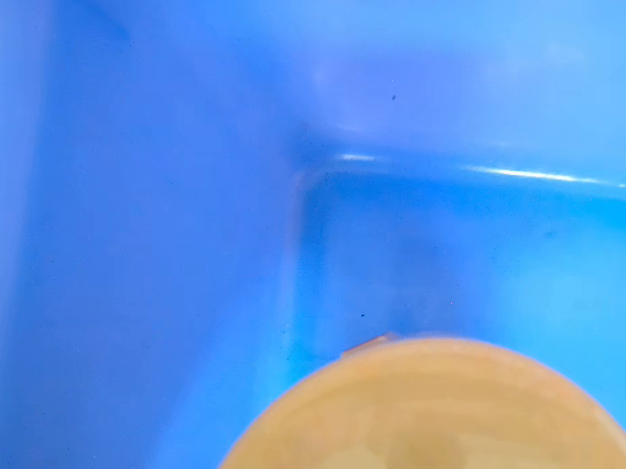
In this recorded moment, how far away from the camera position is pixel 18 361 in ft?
0.33

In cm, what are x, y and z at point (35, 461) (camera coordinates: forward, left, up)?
(10.3, 5.3, -4.3)

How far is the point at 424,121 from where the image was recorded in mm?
186

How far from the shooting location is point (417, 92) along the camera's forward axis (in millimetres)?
169

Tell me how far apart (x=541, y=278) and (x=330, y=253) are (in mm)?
99

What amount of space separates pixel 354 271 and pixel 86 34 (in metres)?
0.13

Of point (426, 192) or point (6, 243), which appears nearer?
point (6, 243)

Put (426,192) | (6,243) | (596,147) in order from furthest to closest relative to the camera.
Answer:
(426,192), (596,147), (6,243)

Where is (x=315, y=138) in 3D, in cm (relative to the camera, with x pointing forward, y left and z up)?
(20.7, -0.3, 3.8)

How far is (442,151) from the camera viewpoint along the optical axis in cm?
20.1

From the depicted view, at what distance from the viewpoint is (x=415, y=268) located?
20.4 centimetres

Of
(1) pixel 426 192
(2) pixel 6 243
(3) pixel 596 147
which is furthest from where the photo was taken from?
(1) pixel 426 192

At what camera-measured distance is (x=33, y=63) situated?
10.6 centimetres

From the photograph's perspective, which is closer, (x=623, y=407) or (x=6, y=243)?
(x=6, y=243)

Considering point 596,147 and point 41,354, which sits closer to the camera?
point 41,354

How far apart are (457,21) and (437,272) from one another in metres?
0.10

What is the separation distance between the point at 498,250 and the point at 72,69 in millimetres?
162

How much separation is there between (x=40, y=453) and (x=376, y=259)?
136 millimetres

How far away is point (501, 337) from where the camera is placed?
0.626 feet

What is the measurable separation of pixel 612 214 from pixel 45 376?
0.703 feet

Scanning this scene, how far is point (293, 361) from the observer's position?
0.20 meters

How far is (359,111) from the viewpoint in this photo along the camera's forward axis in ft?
0.62

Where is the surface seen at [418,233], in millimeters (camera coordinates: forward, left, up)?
(206, -49, 1)
